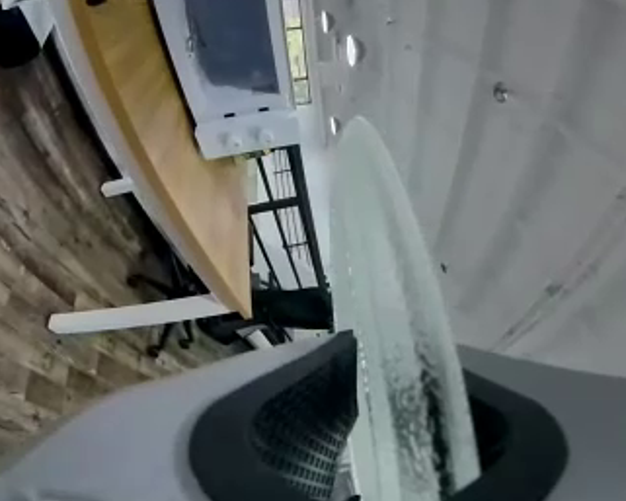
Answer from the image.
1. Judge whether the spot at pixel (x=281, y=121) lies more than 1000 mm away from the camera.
no
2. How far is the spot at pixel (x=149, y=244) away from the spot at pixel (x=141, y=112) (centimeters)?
about 132.2 cm
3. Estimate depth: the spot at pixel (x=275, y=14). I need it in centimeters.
about 43.9 cm
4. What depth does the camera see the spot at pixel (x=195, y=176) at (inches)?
about 24.7 in
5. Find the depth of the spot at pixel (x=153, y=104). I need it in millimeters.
about 444 mm
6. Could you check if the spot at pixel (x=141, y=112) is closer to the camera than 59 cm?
yes
